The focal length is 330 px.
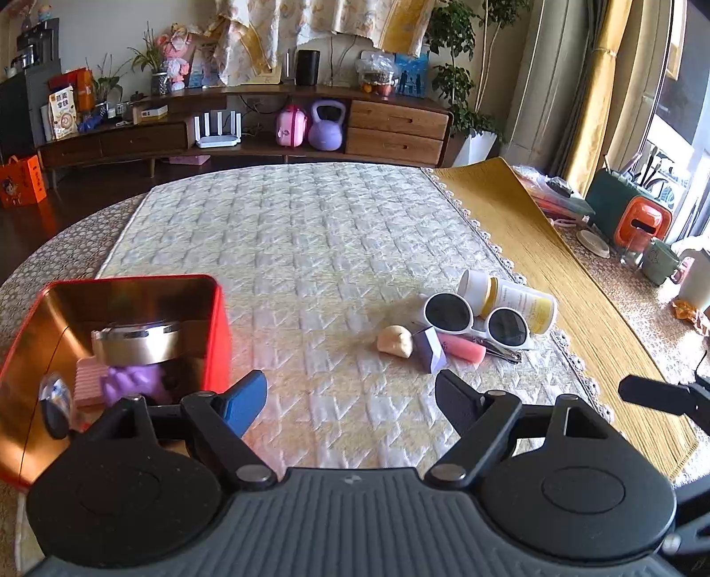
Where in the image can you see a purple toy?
[129,382]

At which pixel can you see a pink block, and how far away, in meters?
(89, 382), 0.198 meters

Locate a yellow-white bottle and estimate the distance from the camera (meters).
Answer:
[515, 302], 0.298 meters

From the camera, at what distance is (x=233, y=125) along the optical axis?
1.56 meters

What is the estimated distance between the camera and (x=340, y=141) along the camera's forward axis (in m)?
1.54

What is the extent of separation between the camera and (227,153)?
1547 millimetres

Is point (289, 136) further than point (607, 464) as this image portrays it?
Yes

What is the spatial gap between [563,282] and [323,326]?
354 millimetres

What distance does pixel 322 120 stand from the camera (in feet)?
4.91

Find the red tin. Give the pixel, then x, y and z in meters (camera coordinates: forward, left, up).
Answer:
(218, 329), at (0.217, 0.092, -0.023)

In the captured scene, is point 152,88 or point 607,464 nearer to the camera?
point 607,464

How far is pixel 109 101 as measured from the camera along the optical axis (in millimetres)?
1403

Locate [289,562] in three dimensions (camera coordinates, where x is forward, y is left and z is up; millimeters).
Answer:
(37, 9, -39)

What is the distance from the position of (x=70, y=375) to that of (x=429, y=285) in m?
0.38

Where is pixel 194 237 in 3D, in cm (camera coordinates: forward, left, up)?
(37.9, 19.6, 7.4)

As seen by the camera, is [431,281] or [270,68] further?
[270,68]

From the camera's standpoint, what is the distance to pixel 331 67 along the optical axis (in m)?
1.55

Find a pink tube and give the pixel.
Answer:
(462, 349)

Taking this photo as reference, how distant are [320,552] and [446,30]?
6.075 ft

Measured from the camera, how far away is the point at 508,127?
1550 millimetres

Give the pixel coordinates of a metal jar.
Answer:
(138, 342)

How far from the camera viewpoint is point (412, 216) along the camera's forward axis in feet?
1.57

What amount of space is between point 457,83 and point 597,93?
0.76 meters
